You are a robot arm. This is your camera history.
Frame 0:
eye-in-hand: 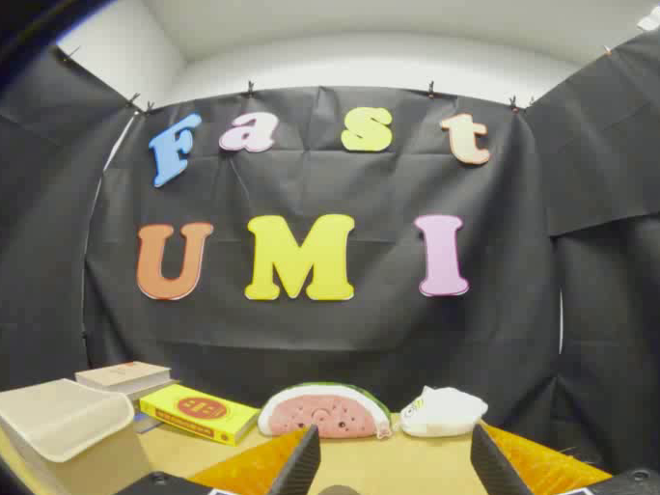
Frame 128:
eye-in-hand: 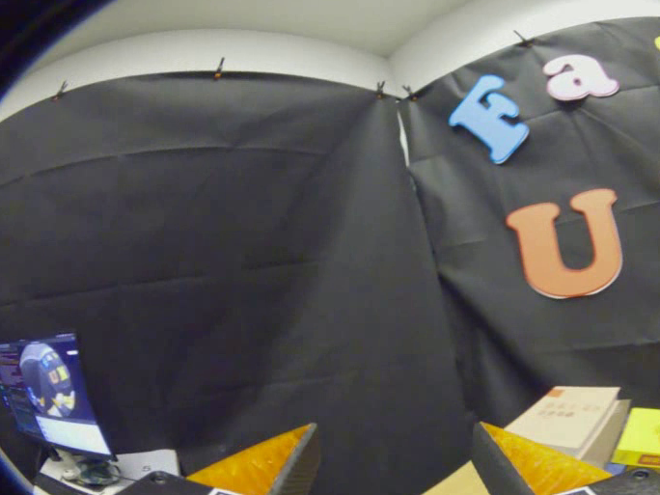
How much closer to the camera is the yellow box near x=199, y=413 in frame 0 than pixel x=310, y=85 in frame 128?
427 millimeters
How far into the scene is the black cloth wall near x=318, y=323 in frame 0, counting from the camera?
approx. 942 millimeters
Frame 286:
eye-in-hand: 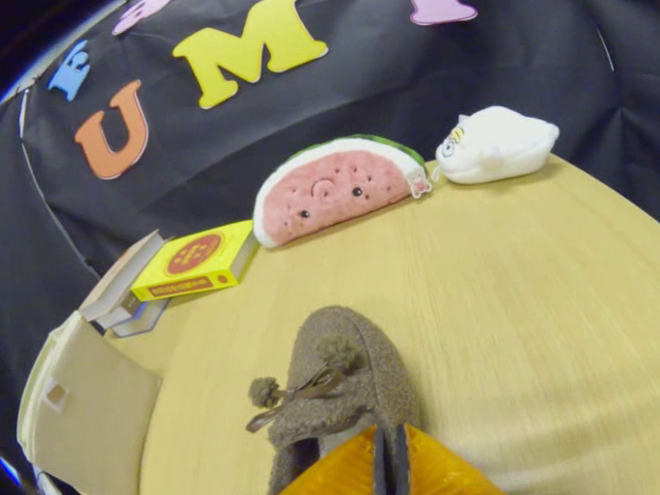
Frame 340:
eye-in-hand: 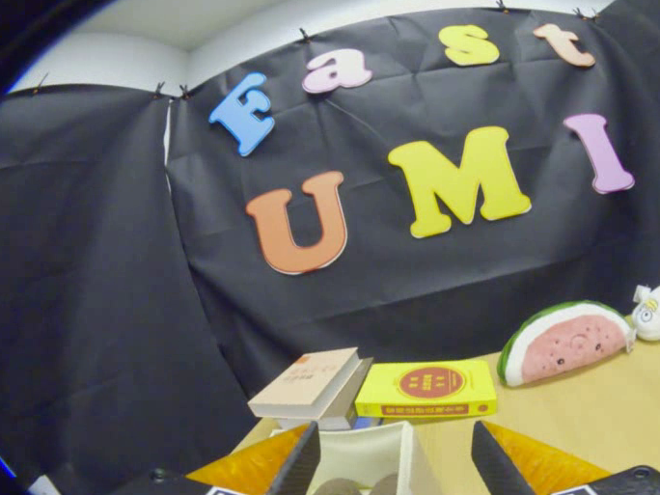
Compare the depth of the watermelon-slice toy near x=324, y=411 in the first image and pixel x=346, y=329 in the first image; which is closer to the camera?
the watermelon-slice toy near x=324, y=411 in the first image
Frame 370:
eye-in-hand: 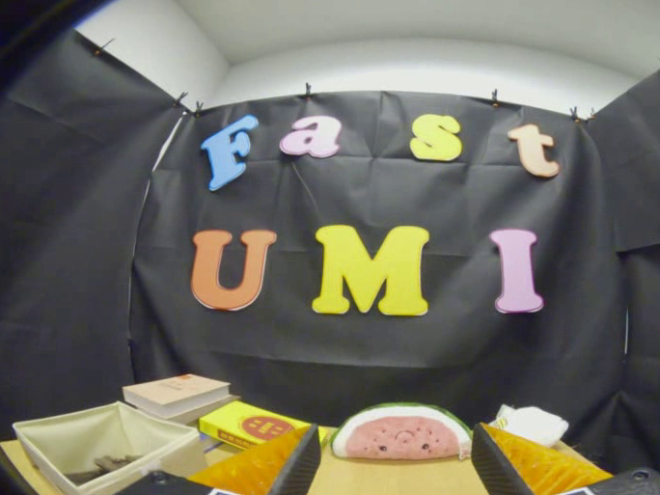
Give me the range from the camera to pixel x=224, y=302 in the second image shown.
approx. 781 millimeters
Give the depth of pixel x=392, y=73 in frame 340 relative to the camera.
approx. 855 millimeters
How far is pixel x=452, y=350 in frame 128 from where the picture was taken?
approx. 922 millimeters
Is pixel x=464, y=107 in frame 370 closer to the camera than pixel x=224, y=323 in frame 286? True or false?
false
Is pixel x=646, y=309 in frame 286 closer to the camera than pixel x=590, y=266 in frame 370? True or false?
true
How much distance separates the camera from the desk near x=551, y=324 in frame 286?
approx. 194 millimeters
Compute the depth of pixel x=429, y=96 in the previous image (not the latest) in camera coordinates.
approx. 822 millimeters
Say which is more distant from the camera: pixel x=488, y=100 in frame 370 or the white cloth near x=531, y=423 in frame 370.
pixel x=488, y=100 in frame 370
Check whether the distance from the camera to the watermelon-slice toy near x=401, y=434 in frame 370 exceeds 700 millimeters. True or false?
false
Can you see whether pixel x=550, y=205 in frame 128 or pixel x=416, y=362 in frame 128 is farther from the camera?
pixel x=416, y=362 in frame 128
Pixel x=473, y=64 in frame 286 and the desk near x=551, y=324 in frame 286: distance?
approx. 715 millimeters
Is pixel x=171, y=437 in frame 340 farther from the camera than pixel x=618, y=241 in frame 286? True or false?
true
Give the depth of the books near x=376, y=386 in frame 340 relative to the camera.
approx. 540 millimeters
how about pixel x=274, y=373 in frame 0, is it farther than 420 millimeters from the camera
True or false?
true
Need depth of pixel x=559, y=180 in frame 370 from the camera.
approx. 881 millimeters
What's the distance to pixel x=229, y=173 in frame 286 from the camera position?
approx. 796 millimeters
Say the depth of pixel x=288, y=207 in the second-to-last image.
approx. 983 millimeters
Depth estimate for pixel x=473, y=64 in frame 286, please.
approx. 566 millimeters
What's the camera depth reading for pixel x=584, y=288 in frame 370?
approx. 751 millimeters
